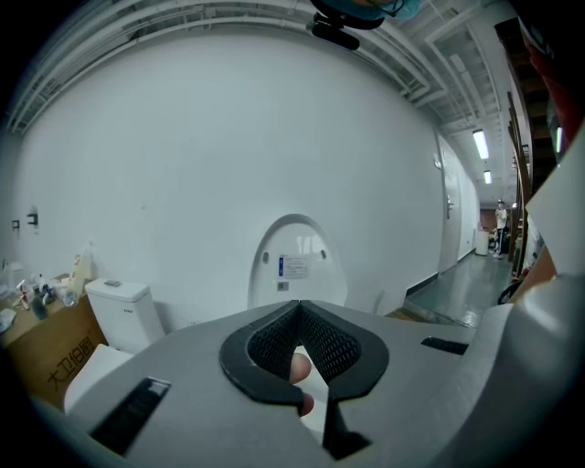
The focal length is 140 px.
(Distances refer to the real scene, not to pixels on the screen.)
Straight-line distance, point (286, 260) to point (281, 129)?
638 millimeters
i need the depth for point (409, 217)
926 millimeters
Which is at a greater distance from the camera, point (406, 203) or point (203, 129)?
point (406, 203)
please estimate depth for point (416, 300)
945 millimeters
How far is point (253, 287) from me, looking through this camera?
515 millimeters
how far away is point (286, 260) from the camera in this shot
573 millimeters
